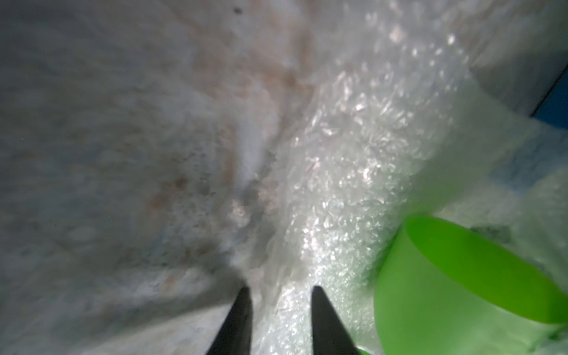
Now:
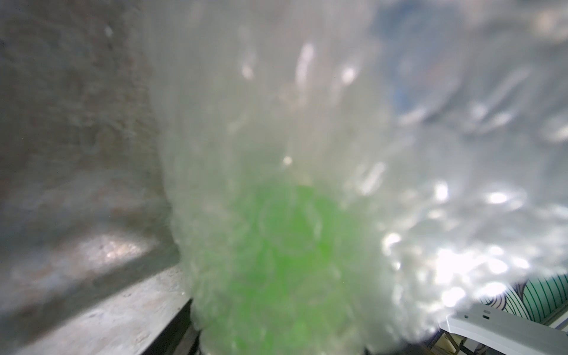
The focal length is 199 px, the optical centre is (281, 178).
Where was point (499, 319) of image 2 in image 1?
out of view
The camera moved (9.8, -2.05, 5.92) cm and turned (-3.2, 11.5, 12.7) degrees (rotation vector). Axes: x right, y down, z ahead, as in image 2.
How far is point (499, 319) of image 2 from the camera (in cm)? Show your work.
Match in image 1: out of view, so can't triangulate
Depth by eye ≈ 32.2 cm
